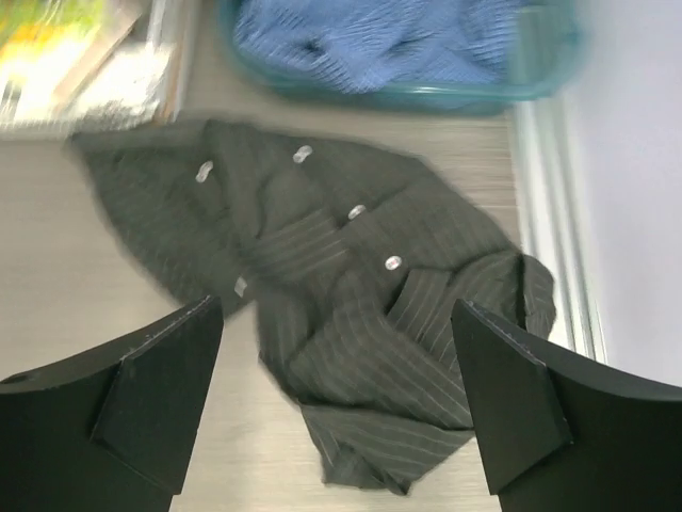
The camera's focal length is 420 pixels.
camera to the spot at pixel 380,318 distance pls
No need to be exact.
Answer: Approximately 36 cm
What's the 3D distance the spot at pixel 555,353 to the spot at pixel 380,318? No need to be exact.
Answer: Approximately 27 cm
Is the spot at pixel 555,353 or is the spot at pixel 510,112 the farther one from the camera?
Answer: The spot at pixel 510,112
